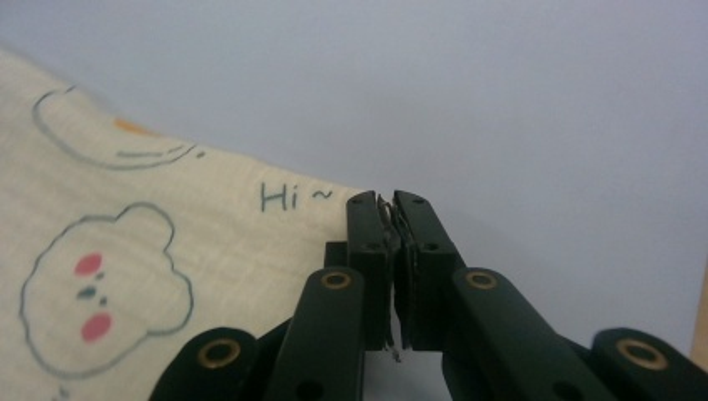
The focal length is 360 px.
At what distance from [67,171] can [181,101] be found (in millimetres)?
54

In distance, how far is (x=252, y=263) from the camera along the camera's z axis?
10.7cm

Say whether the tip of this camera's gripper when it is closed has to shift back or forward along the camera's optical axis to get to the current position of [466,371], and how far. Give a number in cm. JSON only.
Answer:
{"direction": "back", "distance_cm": 4.6}

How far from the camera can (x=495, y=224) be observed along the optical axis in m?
0.13

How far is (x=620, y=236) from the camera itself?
5.00 inches

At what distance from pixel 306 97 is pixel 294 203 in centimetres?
6.5

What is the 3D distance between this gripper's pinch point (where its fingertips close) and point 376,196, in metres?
0.01

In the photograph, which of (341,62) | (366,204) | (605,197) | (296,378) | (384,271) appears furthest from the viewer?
(341,62)

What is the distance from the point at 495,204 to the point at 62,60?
217 millimetres

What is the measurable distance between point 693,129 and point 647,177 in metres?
0.04

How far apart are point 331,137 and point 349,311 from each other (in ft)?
0.33

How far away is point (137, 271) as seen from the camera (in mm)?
109

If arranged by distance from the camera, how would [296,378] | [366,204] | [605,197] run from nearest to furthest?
[296,378] < [366,204] < [605,197]

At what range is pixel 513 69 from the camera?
0.17m

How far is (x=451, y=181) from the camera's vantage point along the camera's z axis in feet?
0.46

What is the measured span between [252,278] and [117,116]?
0.378 ft

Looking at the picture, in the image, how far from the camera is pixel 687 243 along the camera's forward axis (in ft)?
0.41

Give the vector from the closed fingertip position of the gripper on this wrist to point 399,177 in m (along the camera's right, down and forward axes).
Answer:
(0.009, -0.015, 0.029)

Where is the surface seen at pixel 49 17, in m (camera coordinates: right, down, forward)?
(-0.168, -0.101, 0.199)

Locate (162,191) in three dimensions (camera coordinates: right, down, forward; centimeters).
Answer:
(-6.9, -0.3, 13.1)

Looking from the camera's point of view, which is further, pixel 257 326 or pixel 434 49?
pixel 434 49

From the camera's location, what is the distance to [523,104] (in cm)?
15.6

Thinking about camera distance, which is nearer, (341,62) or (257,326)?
(257,326)

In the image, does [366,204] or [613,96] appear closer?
[366,204]

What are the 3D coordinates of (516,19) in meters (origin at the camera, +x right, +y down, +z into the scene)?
(0.082, -0.091, 0.181)

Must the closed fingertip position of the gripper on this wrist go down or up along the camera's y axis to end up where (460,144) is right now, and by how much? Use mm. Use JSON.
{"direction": "up", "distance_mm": 29}

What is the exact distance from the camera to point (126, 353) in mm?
92
